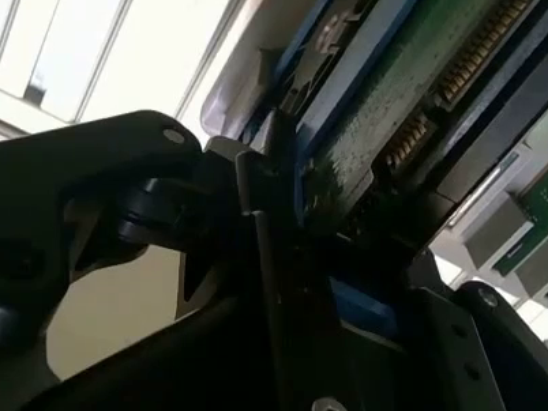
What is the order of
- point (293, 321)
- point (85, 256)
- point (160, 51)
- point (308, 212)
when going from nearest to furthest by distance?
1. point (293, 321)
2. point (85, 256)
3. point (308, 212)
4. point (160, 51)

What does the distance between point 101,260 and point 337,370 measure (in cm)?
5.1

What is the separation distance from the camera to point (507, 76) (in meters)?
0.098

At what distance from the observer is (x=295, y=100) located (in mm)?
170

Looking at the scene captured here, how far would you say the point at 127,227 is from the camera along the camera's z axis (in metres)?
0.106

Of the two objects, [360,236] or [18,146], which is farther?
[360,236]

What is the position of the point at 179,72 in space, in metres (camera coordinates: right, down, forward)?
(-0.042, -0.059, 0.240)

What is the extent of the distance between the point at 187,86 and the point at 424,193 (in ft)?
0.522

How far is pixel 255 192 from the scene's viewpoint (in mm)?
110

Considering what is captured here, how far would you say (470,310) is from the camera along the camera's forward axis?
0.114m

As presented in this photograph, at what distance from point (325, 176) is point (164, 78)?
0.138m

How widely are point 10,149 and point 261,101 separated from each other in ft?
0.446

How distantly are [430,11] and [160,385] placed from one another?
91mm

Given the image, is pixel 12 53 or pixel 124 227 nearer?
pixel 124 227

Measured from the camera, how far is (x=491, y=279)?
0.945 feet

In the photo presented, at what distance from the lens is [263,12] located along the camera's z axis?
0.221 meters

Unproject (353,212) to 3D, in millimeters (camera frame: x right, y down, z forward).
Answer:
(17, 2, 115)

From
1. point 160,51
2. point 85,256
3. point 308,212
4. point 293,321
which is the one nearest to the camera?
point 293,321

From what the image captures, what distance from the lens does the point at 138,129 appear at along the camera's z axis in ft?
0.357

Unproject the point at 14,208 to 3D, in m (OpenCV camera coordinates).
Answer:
(-0.038, 0.000, 0.079)

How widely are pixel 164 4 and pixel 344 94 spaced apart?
0.408 feet

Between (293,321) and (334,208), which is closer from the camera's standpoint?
(293,321)

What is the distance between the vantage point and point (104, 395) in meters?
0.067
